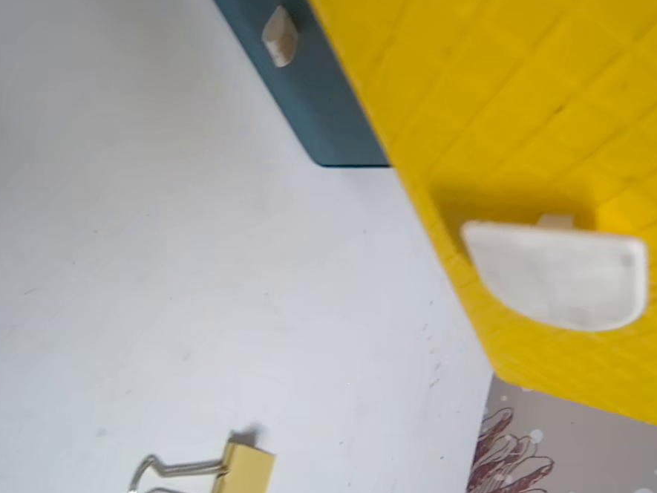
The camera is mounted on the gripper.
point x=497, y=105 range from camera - 0.087 m.
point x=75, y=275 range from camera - 0.208 m.
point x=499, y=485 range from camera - 0.687 m.
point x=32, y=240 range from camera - 0.194 m.
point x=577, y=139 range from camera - 0.085 m.
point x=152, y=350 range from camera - 0.239 m.
